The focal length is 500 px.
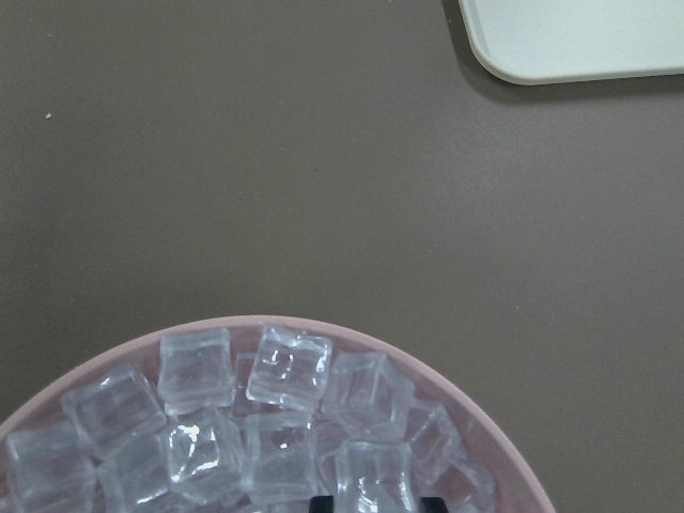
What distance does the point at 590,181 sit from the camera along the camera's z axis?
300 millimetres

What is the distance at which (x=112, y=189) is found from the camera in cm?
28.0

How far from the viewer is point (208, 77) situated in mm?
307

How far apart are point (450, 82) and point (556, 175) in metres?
0.088

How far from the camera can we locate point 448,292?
0.272 m

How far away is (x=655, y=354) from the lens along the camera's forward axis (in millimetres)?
268

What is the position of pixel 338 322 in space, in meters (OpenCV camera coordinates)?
(-0.002, 0.033, 0.263)

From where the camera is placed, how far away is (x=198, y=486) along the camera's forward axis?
0.181 meters

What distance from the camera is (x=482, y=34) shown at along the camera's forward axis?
0.328 metres

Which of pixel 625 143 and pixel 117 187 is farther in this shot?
pixel 625 143

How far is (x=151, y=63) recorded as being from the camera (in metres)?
0.308

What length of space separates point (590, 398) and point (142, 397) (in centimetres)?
21.7

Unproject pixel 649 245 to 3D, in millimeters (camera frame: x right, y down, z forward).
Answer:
(179, -8, 289)

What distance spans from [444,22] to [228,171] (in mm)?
177

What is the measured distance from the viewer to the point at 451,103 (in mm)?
312

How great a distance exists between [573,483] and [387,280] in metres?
0.136

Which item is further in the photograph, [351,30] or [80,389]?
[351,30]

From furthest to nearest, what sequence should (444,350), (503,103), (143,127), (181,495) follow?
(503,103) → (143,127) → (444,350) → (181,495)

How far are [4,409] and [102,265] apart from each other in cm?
8.2

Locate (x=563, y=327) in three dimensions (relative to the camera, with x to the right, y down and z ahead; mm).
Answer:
(120, 37, 270)

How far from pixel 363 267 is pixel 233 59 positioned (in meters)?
0.158

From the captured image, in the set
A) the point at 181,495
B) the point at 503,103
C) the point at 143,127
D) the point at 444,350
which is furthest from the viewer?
the point at 503,103

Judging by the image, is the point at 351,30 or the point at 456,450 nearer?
the point at 456,450
